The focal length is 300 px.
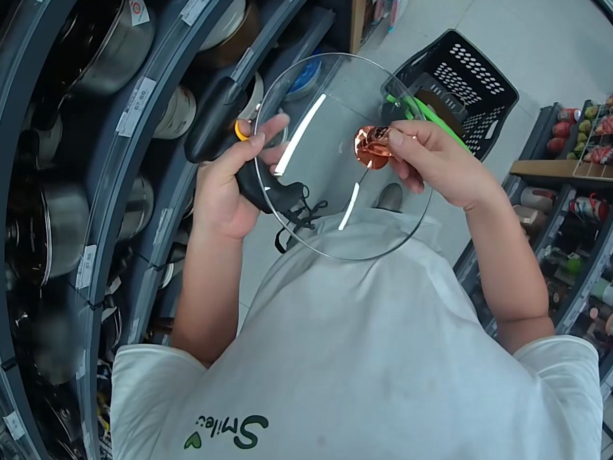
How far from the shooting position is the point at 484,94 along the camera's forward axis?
97.8cm

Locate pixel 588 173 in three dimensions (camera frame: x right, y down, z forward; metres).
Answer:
(0.981, -0.210, 0.686)

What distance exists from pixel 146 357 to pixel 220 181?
0.21m

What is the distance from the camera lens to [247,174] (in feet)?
1.00

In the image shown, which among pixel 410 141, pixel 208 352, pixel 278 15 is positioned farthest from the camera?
pixel 278 15

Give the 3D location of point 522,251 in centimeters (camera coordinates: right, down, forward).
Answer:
(24.9, 2.4, 28.2)

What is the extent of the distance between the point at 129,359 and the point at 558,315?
1.07m

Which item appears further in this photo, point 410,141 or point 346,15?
point 346,15

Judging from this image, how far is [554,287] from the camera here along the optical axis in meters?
0.79

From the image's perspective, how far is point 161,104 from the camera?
43.0 centimetres

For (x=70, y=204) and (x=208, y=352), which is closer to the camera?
(x=208, y=352)

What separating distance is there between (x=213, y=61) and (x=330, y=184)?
991mm

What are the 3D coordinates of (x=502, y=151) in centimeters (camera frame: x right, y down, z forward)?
(100.6, -42.0, 127.7)

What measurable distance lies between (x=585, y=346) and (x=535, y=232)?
1.04 metres

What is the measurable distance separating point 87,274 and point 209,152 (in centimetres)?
41.4

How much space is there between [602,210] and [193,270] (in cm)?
117.2

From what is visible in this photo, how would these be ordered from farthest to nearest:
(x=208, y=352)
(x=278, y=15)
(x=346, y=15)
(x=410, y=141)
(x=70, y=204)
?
(x=346, y=15)
(x=278, y=15)
(x=70, y=204)
(x=208, y=352)
(x=410, y=141)

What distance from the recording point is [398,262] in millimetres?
360

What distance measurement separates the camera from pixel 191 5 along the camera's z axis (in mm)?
348

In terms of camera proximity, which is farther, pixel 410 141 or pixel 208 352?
pixel 208 352

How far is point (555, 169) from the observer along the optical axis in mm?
910

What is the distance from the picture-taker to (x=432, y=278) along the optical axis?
1.165 ft

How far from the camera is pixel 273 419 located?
0.19m
